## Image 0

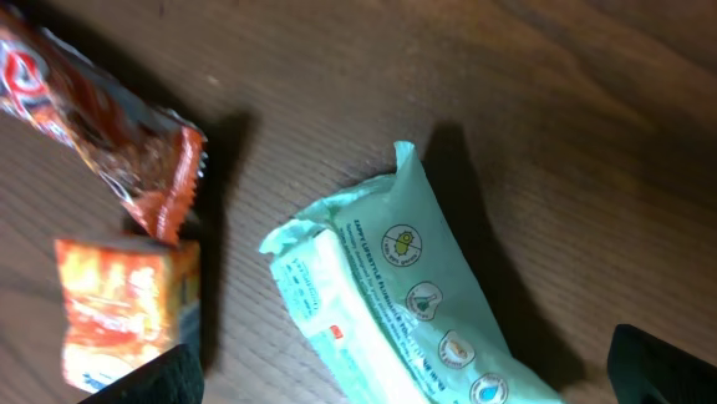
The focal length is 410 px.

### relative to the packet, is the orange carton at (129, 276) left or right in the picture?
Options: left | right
left

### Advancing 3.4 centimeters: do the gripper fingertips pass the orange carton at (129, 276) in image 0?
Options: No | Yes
No

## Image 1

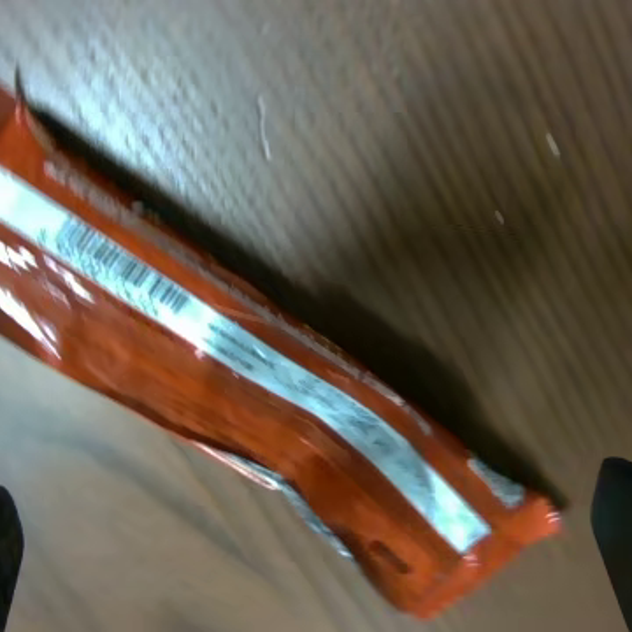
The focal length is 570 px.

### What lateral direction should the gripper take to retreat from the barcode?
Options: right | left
right

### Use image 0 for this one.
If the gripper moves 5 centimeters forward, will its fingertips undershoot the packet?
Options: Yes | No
No

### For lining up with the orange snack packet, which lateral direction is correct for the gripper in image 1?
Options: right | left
left

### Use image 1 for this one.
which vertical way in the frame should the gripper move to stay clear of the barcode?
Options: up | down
down

